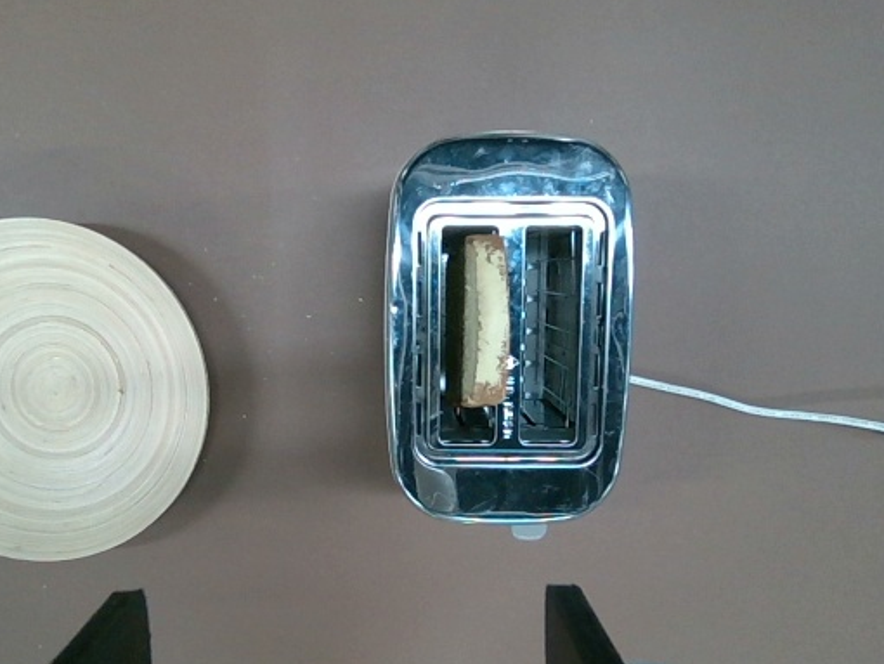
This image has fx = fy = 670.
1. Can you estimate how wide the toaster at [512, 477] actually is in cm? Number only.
15.6
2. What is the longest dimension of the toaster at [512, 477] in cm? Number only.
24.9
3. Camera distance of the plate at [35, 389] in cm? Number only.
60.9
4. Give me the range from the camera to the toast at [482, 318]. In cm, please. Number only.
41.6
